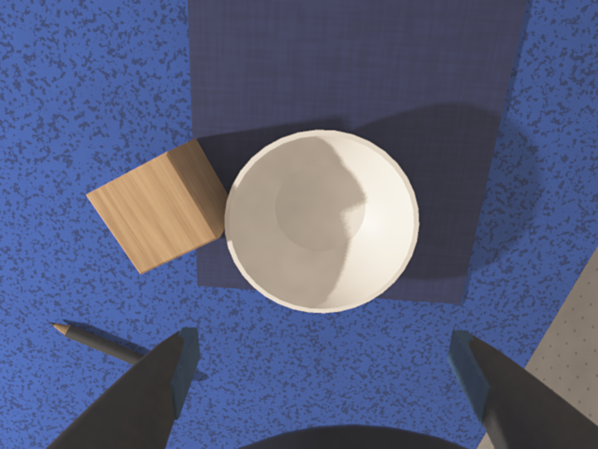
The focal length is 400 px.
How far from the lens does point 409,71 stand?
25.1 centimetres

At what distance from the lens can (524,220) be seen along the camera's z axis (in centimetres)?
28.3

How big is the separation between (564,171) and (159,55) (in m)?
0.278

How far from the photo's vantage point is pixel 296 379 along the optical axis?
338 millimetres

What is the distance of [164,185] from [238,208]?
4.9 centimetres

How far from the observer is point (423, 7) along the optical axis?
23.9 cm

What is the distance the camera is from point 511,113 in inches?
10.20

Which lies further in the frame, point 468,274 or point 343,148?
point 468,274

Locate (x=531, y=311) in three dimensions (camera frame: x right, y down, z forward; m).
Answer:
(0.178, 0.066, 0.307)

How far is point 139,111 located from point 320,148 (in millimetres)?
124

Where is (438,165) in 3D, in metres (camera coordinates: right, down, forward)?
(0.094, -0.040, 0.270)

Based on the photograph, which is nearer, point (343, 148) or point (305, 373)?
point (343, 148)

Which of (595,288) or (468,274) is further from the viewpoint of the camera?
(595,288)

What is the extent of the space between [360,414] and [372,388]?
0.030 metres

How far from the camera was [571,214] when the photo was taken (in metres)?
0.280

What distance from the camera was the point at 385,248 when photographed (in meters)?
0.268

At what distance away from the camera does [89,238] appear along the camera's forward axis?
30.2cm
